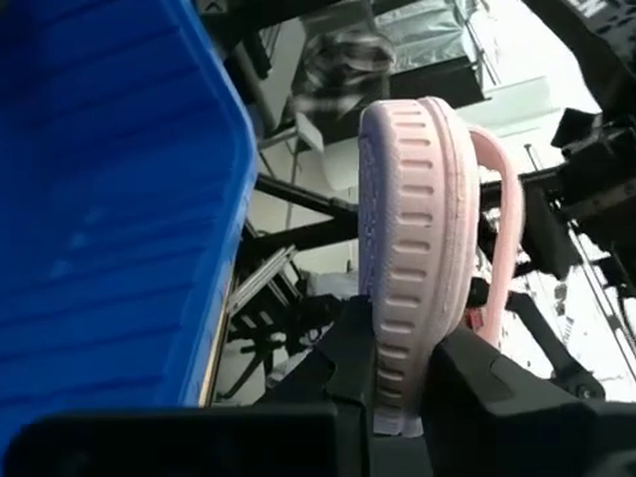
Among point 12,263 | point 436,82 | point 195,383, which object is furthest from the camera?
point 436,82

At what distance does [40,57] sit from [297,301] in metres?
0.62

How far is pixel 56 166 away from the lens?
1.294 feet

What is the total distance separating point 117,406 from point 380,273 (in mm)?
223

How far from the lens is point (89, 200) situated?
396 mm

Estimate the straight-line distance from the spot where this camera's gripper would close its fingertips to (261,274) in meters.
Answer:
0.59

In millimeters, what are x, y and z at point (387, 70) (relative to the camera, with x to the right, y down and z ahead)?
(291, -696, 1767)

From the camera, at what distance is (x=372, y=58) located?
1.73 meters

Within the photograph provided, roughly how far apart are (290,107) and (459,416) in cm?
180.7

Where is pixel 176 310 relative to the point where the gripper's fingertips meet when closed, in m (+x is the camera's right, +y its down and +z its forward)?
(-0.110, 0.027, 0.177)

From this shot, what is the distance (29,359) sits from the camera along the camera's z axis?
0.29 meters

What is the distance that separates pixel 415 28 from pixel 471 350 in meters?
4.35

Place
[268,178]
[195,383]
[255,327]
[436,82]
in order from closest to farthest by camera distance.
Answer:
1. [195,383]
2. [268,178]
3. [255,327]
4. [436,82]

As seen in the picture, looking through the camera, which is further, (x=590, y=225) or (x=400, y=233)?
(x=590, y=225)

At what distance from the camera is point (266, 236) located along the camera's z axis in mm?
712

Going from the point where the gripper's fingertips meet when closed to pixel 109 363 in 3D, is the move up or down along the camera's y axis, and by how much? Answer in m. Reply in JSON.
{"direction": "down", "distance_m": 0.057}

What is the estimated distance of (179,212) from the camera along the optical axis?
35.2 cm

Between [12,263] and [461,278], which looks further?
[12,263]

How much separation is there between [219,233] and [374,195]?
254 millimetres

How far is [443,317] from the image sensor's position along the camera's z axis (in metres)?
0.08

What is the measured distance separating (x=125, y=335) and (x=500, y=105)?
3876mm

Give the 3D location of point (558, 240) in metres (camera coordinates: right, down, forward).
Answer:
(0.163, 0.001, 0.278)

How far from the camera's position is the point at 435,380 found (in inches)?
3.18

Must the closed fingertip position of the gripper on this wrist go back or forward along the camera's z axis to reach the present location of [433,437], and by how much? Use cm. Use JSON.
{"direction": "back", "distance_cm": 2.6}

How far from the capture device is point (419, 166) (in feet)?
0.26

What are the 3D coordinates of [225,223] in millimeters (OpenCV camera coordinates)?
(-69, -11, 331)

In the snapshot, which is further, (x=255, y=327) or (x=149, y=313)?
(x=255, y=327)
